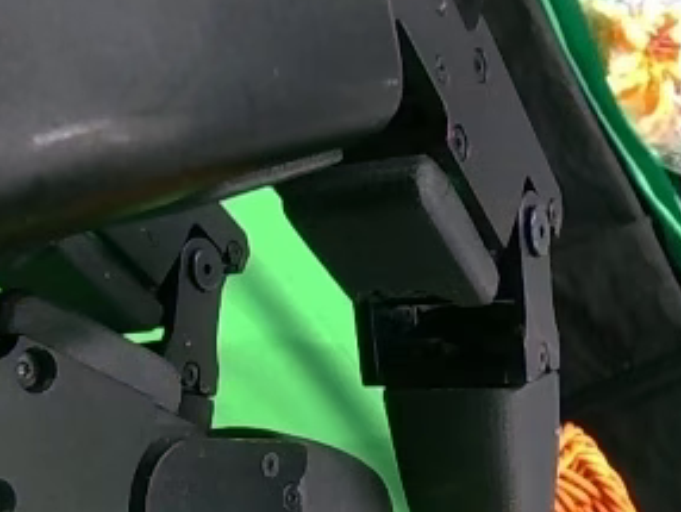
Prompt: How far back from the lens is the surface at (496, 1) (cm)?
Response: Roughly 77.6 cm from the viewpoint.

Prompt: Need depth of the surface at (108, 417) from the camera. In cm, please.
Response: It's roughly 9.9 cm from the lens.

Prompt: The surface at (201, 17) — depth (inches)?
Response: That's 2.8 in.

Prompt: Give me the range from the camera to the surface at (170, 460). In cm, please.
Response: Roughly 10.3 cm.

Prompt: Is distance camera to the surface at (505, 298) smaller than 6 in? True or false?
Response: True

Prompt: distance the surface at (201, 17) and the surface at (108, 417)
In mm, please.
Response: About 46 mm apart.

